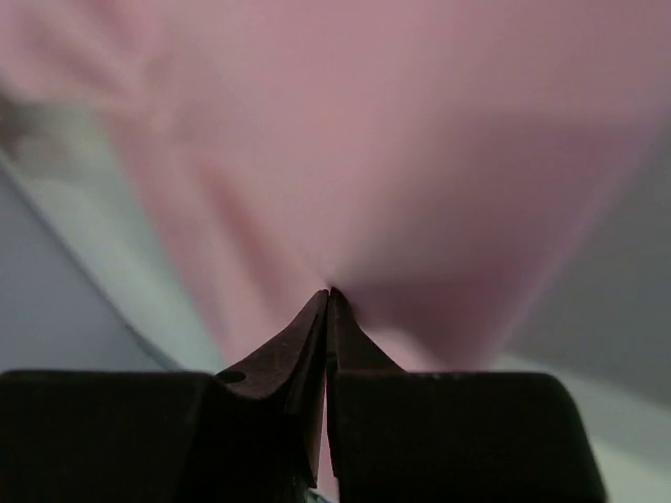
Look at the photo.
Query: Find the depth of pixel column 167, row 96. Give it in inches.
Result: 5.8in
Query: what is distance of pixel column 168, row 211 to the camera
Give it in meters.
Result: 0.218m
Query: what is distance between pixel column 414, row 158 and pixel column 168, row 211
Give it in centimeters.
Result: 16.5cm
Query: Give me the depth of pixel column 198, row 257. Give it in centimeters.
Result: 23.5cm
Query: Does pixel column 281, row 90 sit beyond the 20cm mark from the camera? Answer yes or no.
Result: no
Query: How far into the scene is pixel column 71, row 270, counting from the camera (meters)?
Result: 0.568m
